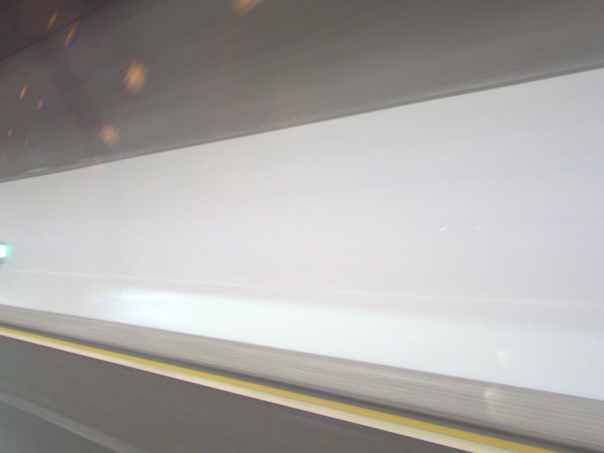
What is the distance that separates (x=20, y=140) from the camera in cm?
1081

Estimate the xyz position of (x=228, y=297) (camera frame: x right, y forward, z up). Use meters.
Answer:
(-1.24, 7.87, -1.07)

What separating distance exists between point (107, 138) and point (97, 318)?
3367mm

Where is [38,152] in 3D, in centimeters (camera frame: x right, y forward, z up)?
(-587, 1065, 158)

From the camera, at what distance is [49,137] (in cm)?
1021

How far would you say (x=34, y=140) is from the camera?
10.5 m

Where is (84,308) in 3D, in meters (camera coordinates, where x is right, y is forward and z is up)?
(-4.55, 10.00, -1.62)

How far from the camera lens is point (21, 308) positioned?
451 inches

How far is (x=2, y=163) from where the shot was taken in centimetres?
1165

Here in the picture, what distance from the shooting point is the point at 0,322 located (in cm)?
945

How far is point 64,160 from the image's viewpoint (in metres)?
10.2

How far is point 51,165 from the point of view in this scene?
10.6 m

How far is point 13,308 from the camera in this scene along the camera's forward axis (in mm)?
11586
